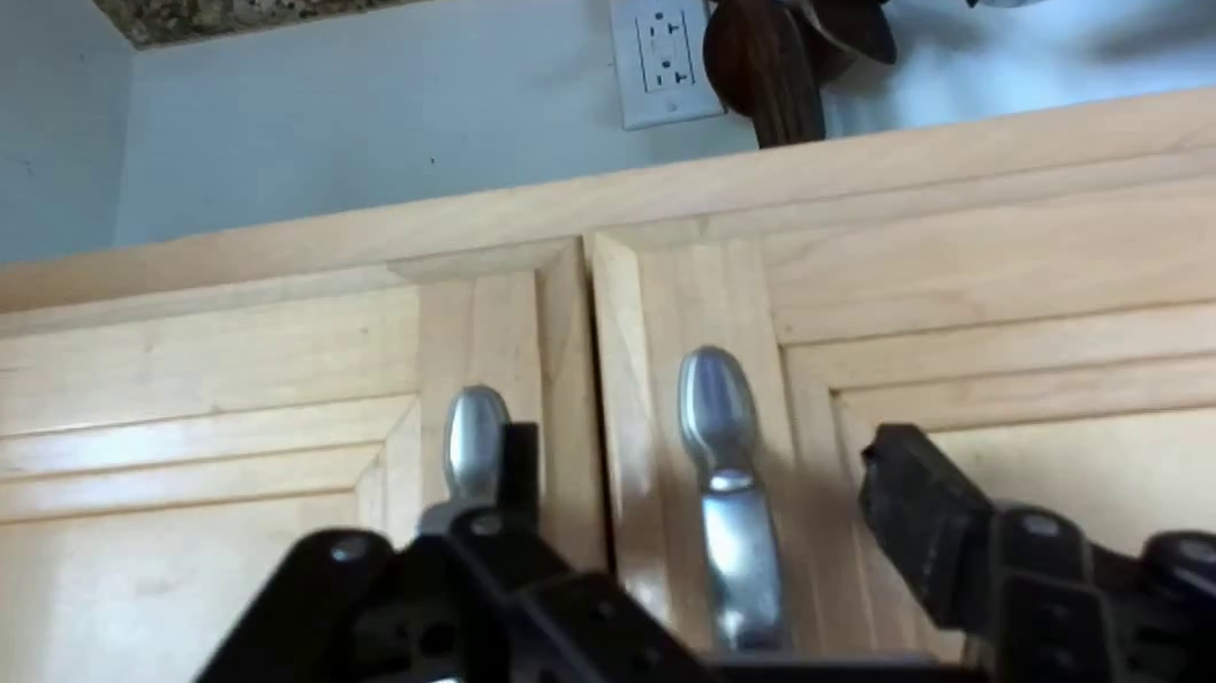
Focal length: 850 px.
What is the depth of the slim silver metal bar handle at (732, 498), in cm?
14.4
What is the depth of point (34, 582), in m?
0.202
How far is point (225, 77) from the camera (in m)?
0.661
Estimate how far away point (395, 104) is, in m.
0.626
